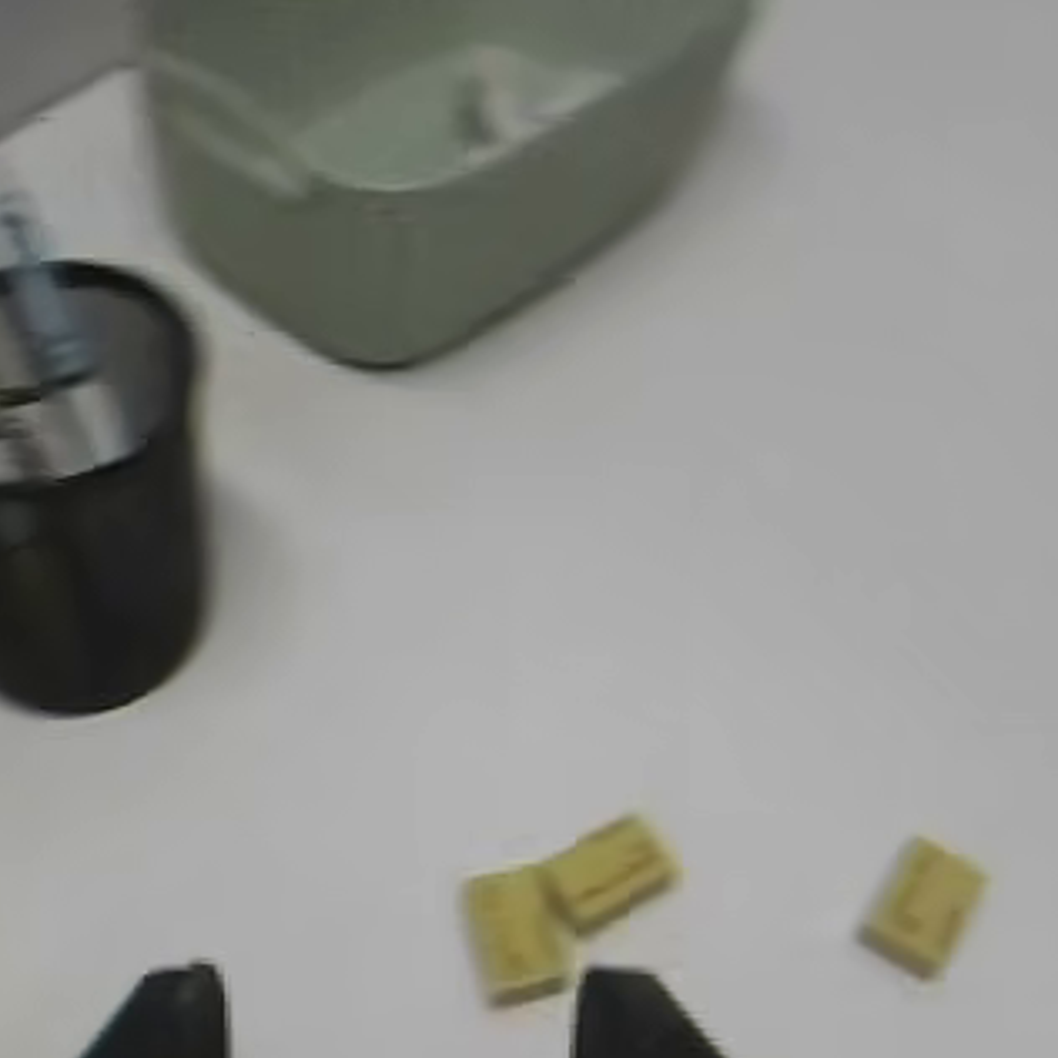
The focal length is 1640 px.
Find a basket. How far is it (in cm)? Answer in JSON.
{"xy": [416, 102], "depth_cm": 65.0}
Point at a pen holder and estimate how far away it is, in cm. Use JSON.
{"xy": [75, 574], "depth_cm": 42.9}
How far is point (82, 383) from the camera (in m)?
0.458
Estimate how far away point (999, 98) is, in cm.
64.7
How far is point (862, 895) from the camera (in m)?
0.443
